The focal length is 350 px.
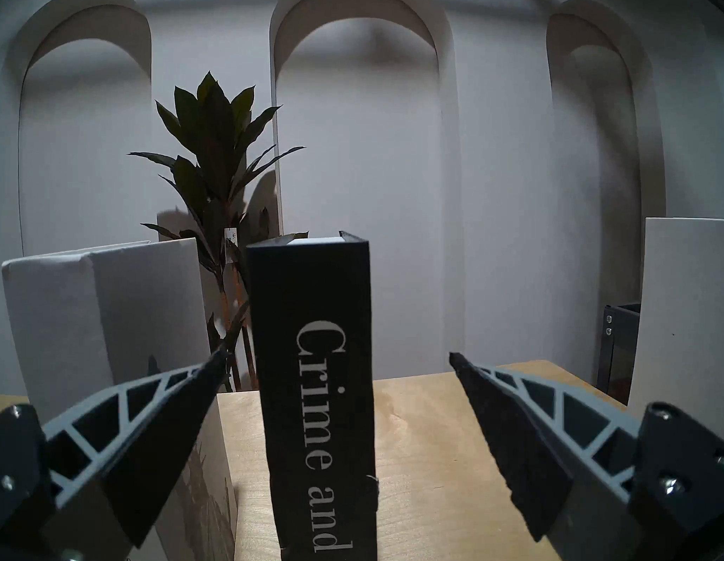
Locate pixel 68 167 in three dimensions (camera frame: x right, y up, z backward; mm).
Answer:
(-1357, 517, -1346)

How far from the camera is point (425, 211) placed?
1.665 meters

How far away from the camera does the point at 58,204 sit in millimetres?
1359

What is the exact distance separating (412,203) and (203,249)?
97.0 centimetres

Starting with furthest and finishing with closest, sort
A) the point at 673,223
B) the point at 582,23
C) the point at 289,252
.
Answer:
the point at 582,23 > the point at 673,223 > the point at 289,252

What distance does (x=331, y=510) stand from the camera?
12.3 cm

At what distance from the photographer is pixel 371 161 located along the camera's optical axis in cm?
159.3

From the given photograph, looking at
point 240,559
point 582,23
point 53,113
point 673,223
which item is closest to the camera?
point 240,559

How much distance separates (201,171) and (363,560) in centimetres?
117.8

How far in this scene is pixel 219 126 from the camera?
1019 millimetres

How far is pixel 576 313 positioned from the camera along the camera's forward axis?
74.51 inches

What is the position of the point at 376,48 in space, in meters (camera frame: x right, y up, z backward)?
(0.074, 1.100, -1.521)

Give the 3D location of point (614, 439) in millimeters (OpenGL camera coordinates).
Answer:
(55, -35, -67)

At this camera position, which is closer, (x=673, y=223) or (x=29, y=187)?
(x=673, y=223)

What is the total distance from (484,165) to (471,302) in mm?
617

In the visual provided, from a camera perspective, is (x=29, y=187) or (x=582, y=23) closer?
(x=29, y=187)

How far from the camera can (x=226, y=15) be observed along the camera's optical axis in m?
1.215

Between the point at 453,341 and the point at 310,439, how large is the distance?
1.660m

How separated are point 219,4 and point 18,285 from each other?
5.398ft

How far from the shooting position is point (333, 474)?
120 millimetres

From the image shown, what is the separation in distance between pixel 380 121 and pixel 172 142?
0.926 metres

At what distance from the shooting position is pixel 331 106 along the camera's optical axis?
5.013 ft

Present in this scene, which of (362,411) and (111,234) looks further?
(111,234)
